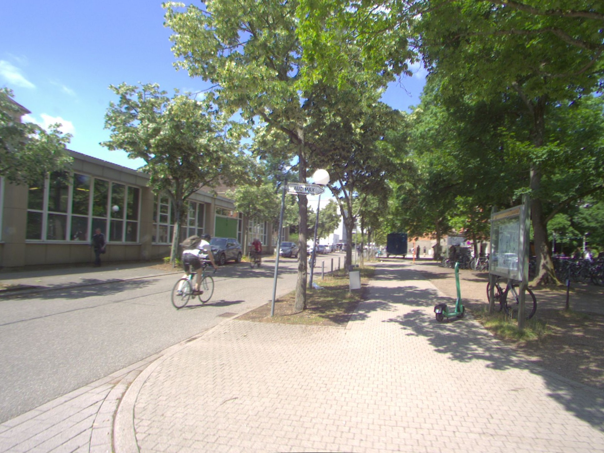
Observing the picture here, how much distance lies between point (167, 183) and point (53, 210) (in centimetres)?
671

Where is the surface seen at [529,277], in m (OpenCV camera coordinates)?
(3.67, 0.79, 5.83)

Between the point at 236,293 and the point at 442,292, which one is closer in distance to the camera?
the point at 236,293

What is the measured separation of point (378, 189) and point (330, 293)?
8747 mm

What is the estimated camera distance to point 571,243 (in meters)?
37.2

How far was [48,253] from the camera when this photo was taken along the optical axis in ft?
51.5

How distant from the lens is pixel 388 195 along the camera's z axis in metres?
18.1

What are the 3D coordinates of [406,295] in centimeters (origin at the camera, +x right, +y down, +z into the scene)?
(326, 205, 1141)

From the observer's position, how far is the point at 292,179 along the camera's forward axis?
70.7m

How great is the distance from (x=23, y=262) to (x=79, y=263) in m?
3.03

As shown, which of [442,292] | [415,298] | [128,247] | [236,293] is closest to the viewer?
[415,298]

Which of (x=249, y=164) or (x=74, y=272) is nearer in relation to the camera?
(x=74, y=272)

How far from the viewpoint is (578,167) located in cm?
1076

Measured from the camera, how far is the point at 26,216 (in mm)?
14382

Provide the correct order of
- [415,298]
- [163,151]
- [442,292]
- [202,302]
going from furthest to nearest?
[163,151]
[442,292]
[415,298]
[202,302]

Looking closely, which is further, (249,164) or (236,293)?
(249,164)

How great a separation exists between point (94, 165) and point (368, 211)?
1600 cm

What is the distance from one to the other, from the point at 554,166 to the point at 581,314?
5.27 meters

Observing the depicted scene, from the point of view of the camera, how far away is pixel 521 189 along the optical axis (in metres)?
13.2

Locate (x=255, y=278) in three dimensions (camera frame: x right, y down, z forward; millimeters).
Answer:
(-1998, 2174, 16047)

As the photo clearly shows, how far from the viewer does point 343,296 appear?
1015 cm

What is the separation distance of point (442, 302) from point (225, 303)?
19.0ft

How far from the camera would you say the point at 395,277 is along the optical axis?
17723mm
